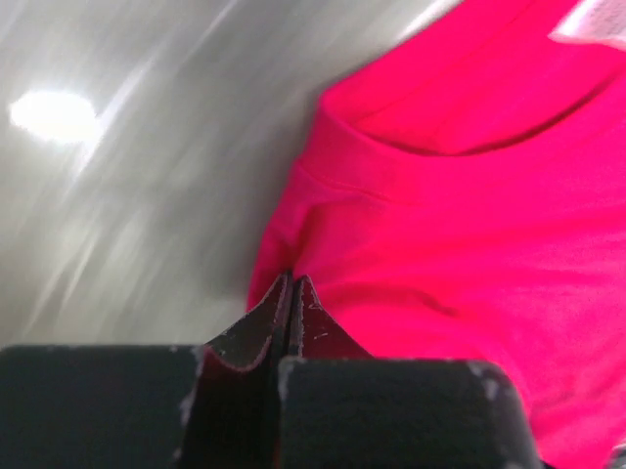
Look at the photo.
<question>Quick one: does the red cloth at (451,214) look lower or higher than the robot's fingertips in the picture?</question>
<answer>higher</answer>
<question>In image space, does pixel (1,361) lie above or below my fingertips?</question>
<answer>below</answer>
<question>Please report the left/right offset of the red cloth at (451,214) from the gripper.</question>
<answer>6.1 cm right</answer>
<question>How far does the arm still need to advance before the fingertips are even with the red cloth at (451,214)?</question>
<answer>2.2 cm</answer>
